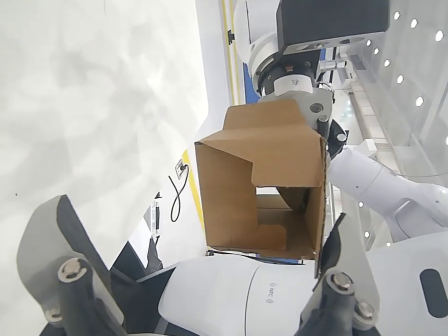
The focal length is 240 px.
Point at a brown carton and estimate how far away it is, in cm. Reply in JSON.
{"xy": [228, 203], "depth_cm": 16.5}
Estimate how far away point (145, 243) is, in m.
0.899
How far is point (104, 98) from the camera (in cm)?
32.1
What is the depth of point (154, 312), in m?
0.550
